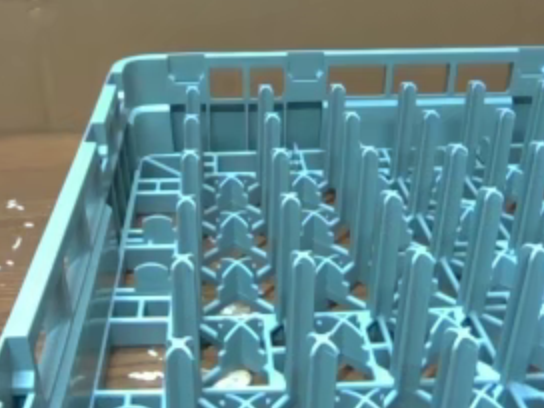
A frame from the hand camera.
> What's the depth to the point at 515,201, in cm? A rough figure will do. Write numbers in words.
Forty-nine centimetres
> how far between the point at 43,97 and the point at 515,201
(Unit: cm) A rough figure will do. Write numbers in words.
Forty-two centimetres
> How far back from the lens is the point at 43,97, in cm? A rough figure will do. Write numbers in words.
Sixty centimetres
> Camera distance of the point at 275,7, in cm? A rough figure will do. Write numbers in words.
Fifty-eight centimetres
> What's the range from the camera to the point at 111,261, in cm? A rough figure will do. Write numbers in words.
Thirty-seven centimetres
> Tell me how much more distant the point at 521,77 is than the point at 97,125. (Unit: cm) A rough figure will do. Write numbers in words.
Sixteen centimetres
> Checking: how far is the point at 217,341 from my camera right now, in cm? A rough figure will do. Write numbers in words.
Thirty-five centimetres
